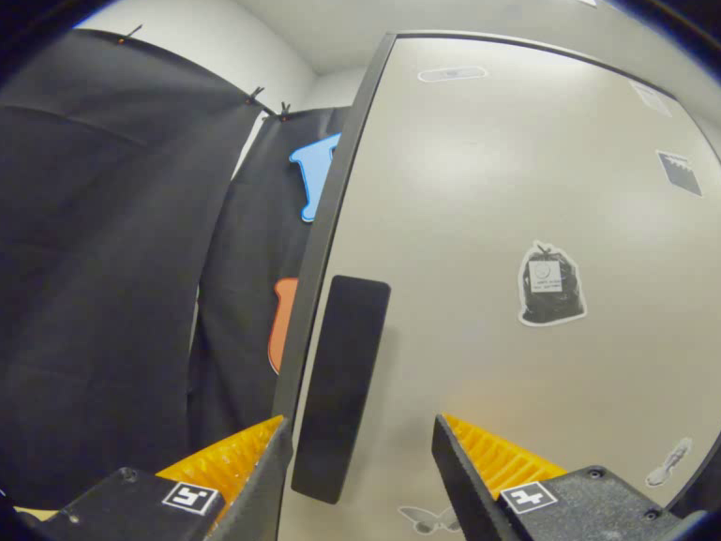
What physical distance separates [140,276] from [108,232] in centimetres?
17.5

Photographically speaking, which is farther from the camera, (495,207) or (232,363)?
(232,363)

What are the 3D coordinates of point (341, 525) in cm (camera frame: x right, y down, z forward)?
(-1.3, 19.6, 13.4)

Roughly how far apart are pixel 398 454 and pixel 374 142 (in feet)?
0.76

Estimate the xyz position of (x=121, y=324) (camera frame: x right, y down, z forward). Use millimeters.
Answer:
(-644, 141, 609)

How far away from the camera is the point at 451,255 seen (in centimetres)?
16.2

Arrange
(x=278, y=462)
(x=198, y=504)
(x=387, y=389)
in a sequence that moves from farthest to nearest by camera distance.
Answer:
(x=387, y=389) > (x=278, y=462) > (x=198, y=504)

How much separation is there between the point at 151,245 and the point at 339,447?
842 mm

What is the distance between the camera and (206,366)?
2.598ft

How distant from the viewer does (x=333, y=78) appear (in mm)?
1288

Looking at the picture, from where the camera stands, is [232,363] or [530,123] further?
[232,363]

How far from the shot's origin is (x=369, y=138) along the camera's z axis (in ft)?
0.67

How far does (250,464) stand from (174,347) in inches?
33.77

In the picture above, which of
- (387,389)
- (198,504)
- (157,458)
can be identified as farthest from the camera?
(157,458)

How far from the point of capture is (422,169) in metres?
0.18

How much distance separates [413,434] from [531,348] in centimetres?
8.4

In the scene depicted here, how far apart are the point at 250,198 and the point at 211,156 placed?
229 mm

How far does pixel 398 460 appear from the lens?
0.14 meters

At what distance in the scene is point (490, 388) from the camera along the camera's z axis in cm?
13.5

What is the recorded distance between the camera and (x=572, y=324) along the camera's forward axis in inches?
5.02

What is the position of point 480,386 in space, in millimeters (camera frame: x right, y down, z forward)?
(63, 67, 137)

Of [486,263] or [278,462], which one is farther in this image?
[486,263]

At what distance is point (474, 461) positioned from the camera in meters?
0.08
